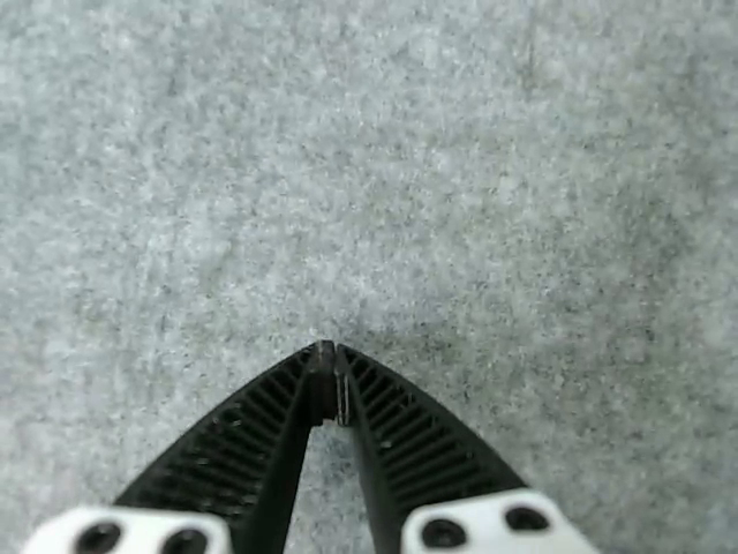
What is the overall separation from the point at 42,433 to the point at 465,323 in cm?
11.5

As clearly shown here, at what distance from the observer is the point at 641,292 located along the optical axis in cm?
12.3

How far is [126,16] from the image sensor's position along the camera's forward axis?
0.14m

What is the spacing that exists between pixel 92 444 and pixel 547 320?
120 mm

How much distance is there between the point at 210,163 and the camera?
138mm

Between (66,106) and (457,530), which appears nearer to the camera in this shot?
(457,530)

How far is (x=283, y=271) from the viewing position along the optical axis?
13.4 cm

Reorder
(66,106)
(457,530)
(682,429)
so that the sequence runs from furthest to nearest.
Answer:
(66,106) → (682,429) → (457,530)

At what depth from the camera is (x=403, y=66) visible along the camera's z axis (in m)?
0.13

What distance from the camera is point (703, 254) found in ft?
0.40

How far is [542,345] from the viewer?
125 millimetres

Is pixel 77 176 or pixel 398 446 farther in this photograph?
pixel 77 176

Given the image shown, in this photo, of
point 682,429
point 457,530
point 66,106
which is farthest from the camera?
point 66,106

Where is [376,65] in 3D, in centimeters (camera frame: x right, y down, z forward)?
(0.5, -5.3, 13.4)

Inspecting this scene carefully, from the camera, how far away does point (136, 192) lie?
14.0cm

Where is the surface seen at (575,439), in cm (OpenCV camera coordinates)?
(5.2, 3.9, 12.4)

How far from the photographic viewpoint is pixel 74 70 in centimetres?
14.4

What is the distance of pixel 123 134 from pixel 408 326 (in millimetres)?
91

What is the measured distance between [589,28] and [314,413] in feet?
0.37

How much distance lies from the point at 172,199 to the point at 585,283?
0.11 metres

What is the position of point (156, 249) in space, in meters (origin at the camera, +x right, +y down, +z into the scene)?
(-0.052, -0.006, 0.138)

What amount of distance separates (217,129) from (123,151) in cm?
2.6
